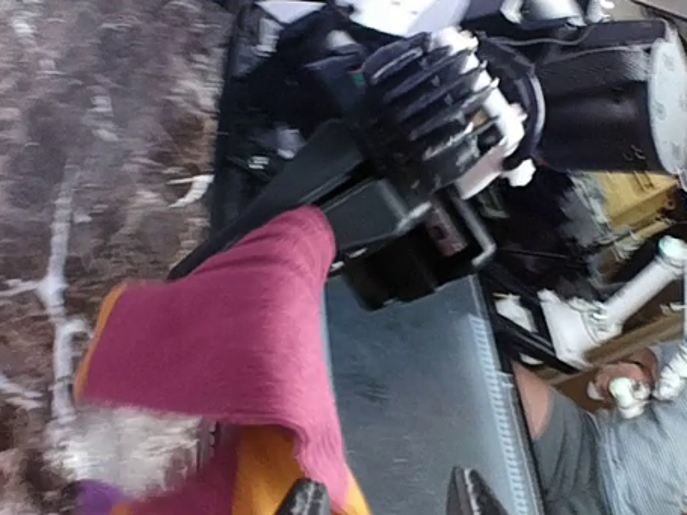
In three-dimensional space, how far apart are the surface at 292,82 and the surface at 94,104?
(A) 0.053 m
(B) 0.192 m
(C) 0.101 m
B
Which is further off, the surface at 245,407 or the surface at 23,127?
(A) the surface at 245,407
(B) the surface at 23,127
B
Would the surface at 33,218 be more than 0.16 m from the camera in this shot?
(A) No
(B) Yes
B
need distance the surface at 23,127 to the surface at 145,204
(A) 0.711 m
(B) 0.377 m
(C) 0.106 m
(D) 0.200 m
C
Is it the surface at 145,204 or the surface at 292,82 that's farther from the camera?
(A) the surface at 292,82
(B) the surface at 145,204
A
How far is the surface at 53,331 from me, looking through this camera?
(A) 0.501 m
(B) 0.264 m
B
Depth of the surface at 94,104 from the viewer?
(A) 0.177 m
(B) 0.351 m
B
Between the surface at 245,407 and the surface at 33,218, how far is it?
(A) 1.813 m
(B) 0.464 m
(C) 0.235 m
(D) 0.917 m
C
